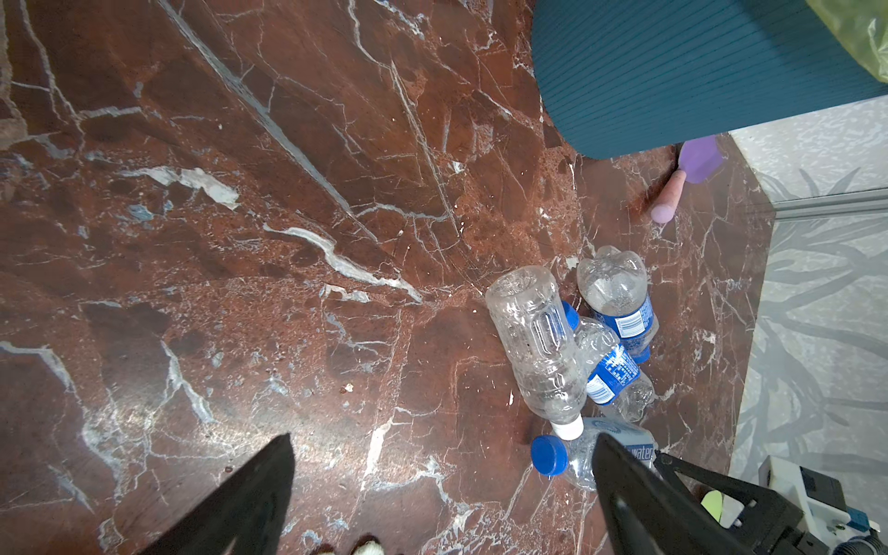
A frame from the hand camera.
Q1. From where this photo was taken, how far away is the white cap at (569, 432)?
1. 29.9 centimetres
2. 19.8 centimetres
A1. 1

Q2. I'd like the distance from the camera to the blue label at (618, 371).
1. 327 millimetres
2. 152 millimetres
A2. 1

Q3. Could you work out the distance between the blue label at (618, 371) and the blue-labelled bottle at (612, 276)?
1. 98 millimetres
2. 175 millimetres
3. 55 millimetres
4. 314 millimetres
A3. 1

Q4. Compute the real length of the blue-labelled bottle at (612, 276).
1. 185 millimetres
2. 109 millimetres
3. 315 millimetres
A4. 2

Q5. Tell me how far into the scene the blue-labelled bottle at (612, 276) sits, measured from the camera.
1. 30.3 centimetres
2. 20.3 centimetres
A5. 1

